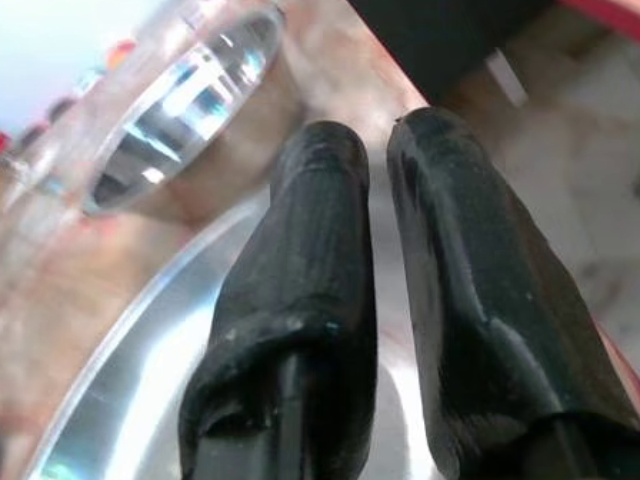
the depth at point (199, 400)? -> Depth: 70 mm.
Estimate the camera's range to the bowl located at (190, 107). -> Maybe 325 mm.
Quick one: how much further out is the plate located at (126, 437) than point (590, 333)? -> About 153 mm further away.
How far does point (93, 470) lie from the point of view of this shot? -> About 219 mm from the camera.
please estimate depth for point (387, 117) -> I'd say 236 mm.
